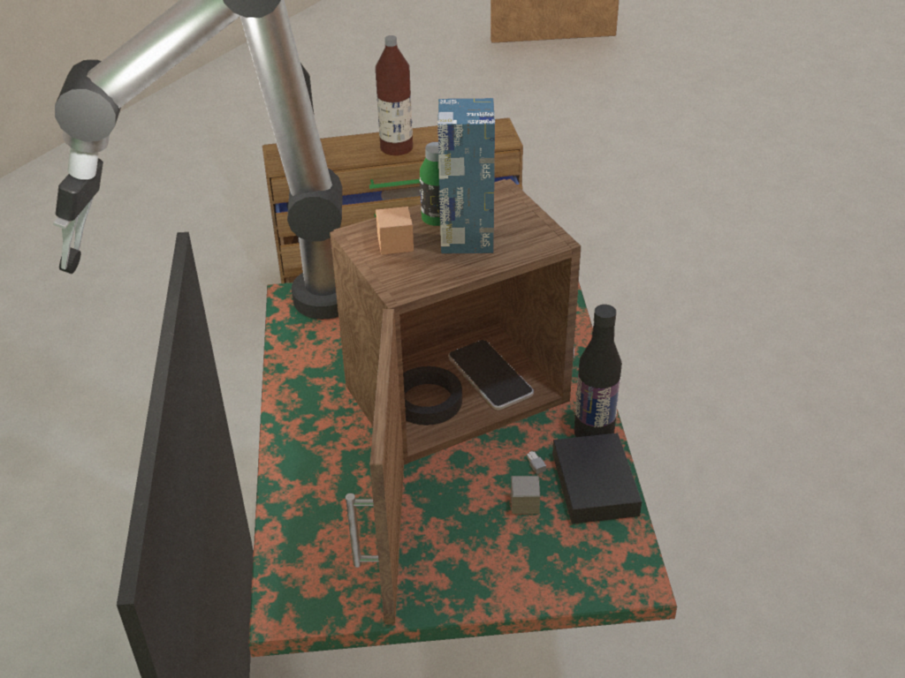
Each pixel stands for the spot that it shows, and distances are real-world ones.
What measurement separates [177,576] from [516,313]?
25.33 inches

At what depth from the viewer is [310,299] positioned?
1.864 m

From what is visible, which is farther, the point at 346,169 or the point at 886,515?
the point at 346,169

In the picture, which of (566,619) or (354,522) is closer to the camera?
(354,522)

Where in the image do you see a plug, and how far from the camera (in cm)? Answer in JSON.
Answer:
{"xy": [536, 463], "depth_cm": 160.1}

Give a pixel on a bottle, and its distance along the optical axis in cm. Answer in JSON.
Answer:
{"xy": [598, 378], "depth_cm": 155.6}

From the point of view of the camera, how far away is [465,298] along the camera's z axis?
1762mm

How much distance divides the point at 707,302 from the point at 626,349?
0.317m

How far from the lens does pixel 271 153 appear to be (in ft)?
9.725

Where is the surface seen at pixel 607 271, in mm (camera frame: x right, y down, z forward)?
(448, -195, 3229)

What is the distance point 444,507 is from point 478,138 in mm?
513

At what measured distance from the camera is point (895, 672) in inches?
86.88

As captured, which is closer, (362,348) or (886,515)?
(362,348)

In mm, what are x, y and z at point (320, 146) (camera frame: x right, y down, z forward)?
(-203, -297, 1719)

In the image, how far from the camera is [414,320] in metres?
1.737

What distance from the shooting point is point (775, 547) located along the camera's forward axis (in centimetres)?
244.9

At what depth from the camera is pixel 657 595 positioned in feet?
4.715

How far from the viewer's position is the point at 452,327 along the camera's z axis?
178.5 cm

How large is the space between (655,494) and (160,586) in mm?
1403
